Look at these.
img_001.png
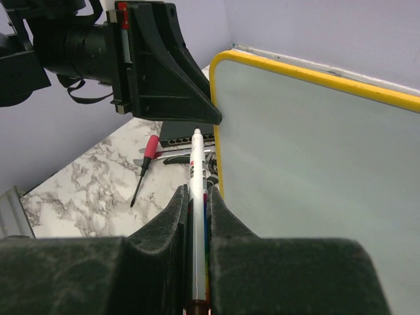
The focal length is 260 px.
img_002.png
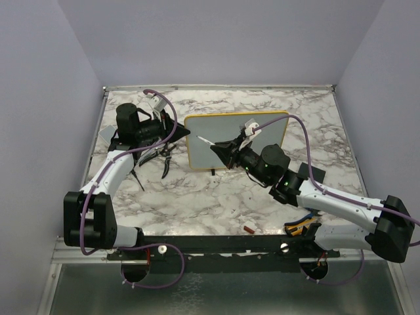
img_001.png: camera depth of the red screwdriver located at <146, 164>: 529 mm
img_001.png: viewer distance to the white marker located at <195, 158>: 164 mm
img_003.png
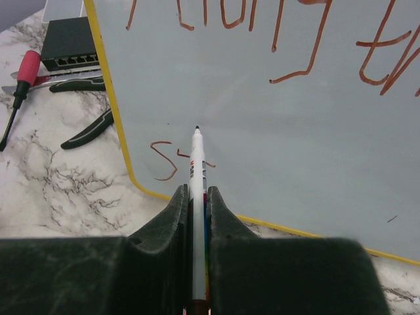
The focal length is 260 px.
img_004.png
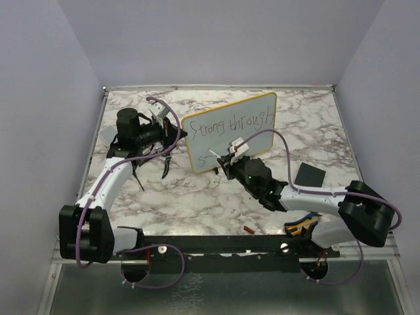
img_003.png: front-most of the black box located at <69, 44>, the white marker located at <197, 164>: the white marker
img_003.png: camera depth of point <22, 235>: 281 mm
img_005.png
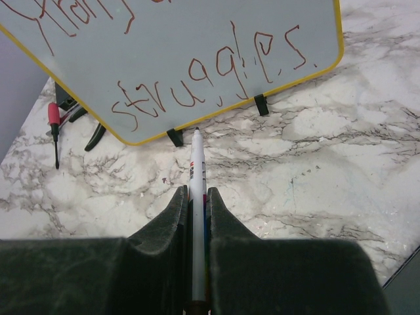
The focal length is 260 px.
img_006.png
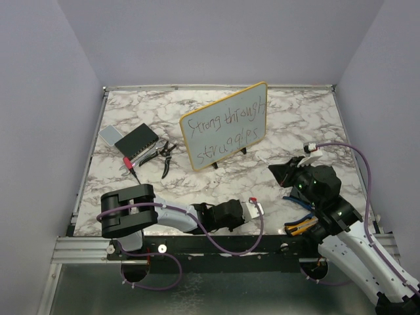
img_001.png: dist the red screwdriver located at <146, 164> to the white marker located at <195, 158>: 387 mm
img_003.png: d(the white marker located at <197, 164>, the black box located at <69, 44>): 378 mm
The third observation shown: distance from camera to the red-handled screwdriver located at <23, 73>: 370 mm
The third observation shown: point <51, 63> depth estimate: 399 mm
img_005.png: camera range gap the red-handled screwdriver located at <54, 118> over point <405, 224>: 309 mm
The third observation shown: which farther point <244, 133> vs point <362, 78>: point <244, 133>
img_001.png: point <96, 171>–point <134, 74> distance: 411 mm
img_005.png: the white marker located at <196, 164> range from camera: 162 mm
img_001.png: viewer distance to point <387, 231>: 190 mm
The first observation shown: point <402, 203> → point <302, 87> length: 103 mm
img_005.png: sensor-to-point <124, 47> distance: 305 mm
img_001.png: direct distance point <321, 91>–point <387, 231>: 116 mm
